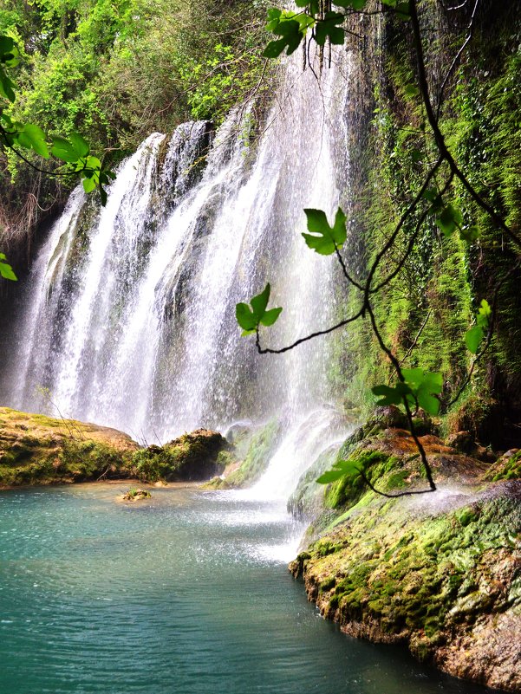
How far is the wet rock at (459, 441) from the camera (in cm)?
646.5
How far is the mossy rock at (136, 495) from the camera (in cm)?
845.3
